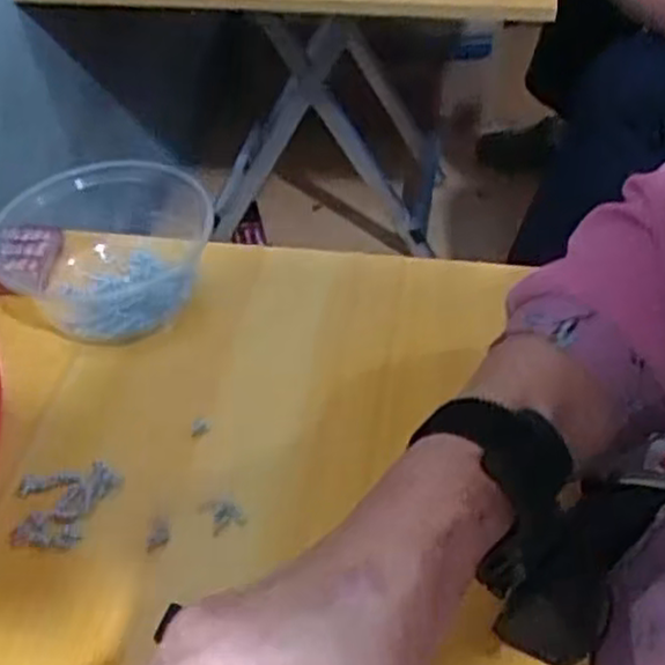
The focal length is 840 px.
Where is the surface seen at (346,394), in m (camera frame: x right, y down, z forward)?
(0.008, 0.037, 0.492)

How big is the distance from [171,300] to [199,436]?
10.7cm

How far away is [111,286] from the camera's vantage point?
55.5 centimetres

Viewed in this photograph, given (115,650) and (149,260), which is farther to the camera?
(149,260)

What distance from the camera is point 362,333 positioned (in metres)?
0.521

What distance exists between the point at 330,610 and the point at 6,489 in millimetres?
263

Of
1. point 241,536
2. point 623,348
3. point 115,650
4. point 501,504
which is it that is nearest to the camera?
point 501,504

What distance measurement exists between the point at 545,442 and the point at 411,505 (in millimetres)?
64

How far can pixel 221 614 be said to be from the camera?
24.9cm

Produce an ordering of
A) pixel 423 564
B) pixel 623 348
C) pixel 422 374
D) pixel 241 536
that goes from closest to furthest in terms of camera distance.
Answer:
1. pixel 423 564
2. pixel 623 348
3. pixel 241 536
4. pixel 422 374

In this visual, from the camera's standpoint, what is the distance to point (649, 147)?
0.893 meters

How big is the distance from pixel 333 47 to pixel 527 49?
45.9 centimetres

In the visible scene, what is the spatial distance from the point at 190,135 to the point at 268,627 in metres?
1.390

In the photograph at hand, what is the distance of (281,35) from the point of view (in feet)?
3.912

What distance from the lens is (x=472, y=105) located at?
1.548m

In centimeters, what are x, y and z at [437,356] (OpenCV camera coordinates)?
(6.3, 1.5, 50.9)

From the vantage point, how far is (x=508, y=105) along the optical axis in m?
1.587

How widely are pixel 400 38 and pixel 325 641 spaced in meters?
1.299

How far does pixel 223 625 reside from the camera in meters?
0.246

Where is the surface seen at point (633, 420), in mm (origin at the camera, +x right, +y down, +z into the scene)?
(124, 37, 350)

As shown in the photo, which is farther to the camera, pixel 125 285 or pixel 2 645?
pixel 125 285

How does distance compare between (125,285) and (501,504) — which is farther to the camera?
(125,285)

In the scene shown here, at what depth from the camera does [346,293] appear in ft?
1.798
